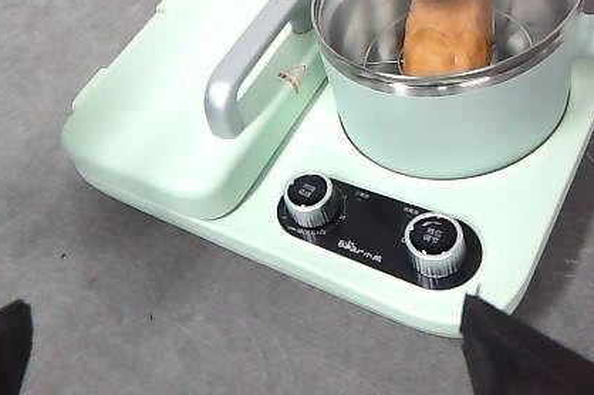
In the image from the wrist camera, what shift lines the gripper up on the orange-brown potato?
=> right by 11.8 cm, up by 1.2 cm
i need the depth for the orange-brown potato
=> approx. 37.6 cm
